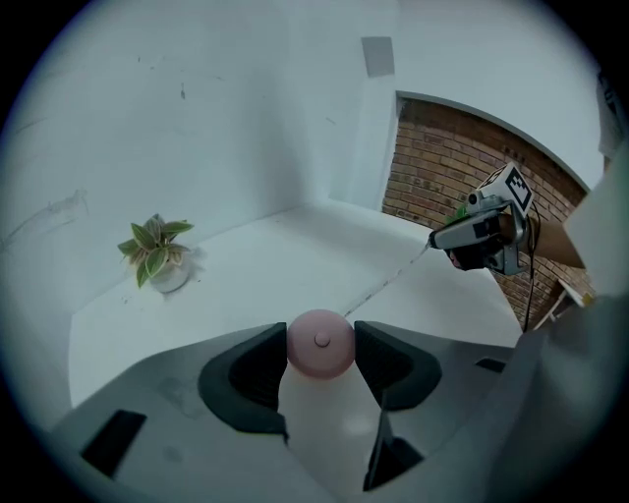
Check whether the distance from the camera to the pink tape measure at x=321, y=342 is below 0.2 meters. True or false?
True

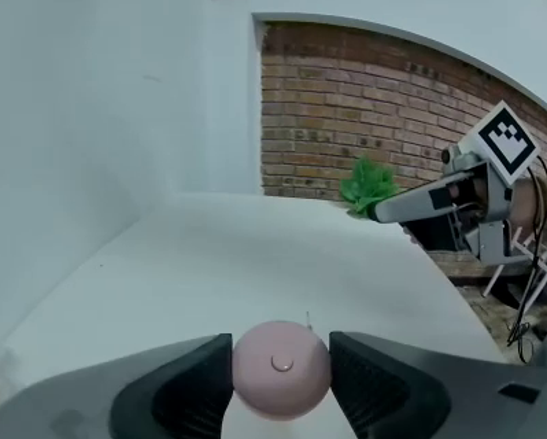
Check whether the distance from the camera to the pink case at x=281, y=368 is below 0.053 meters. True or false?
False

